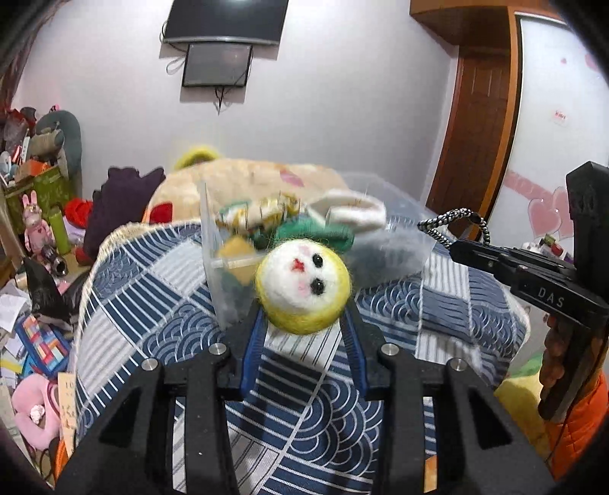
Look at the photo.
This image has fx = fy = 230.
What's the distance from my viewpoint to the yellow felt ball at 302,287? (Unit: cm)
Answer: about 10.1cm
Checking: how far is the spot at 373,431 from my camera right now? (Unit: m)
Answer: about 0.123m
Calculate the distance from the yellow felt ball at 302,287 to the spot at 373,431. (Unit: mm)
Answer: about 126mm
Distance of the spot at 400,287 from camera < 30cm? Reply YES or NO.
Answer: YES
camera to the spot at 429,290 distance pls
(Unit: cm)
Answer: about 24.9cm
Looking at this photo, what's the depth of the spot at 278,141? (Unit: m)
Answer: about 1.485m
